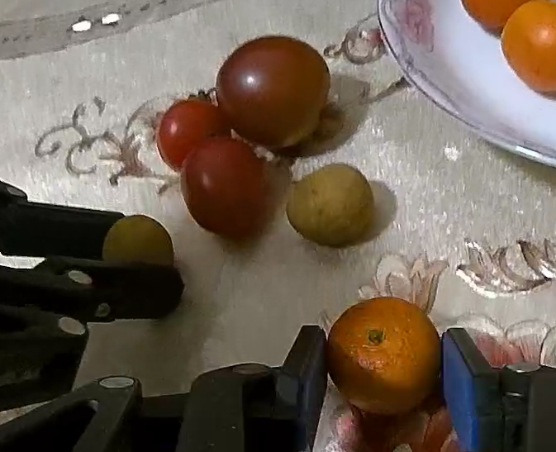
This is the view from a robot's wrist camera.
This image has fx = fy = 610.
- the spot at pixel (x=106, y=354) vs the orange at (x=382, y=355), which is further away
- the spot at pixel (x=106, y=354)
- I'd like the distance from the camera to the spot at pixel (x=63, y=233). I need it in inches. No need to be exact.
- 8 inches
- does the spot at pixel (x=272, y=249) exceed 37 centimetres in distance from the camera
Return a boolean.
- false
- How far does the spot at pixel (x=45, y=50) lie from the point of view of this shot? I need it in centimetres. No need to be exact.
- 33 centimetres
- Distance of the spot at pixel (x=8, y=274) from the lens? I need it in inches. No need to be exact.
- 6 inches
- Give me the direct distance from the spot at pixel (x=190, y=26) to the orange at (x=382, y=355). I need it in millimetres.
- 219 millimetres
